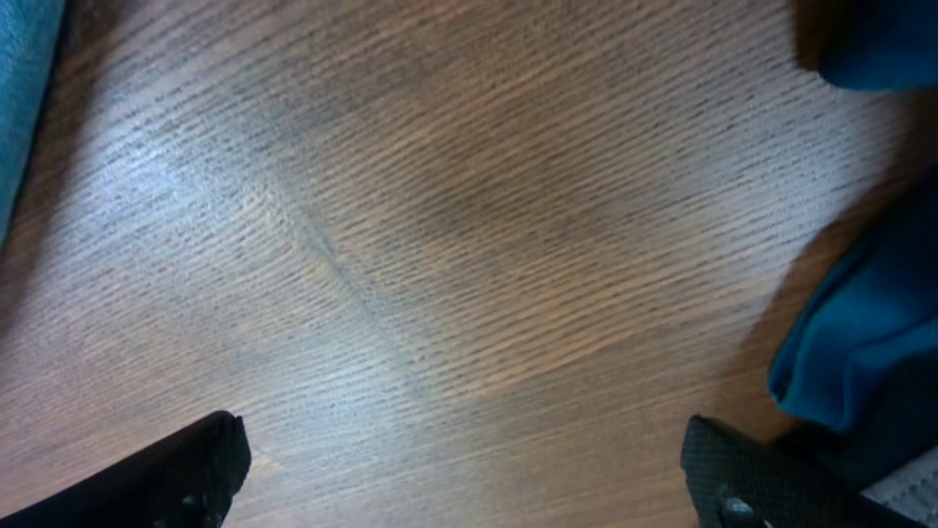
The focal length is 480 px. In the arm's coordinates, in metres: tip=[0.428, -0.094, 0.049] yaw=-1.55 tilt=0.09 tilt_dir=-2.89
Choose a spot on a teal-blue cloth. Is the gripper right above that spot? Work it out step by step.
Teal-blue cloth: at (865, 338)
Spot straight below the gripper: (461, 282)
Error right in the image ≈ 0.117 m
Error up in the image ≈ -0.008 m
Image right, in the arm's axes = (cos(yaw), sin(yaw)) = (cos(-1.55), sin(-1.55)) = (0.021, -1.000)
Image up, in the arm's axes = (-sin(yaw), cos(yaw)) = (1.000, 0.021)
Move = error right × image right + error up × image up = 0.117 × (0.021, -1.000) + (-0.008) × (1.000, 0.021) = (-0.006, -0.117) m
Target = tip + move = (0.428, -0.094) + (-0.006, -0.117) = (0.422, -0.211) m
Distance to move = √((-0.006)² + (-0.117)²) = 0.117 m
Lined up (within 0.02 m)? 0.117 ≥ 0.02, so no
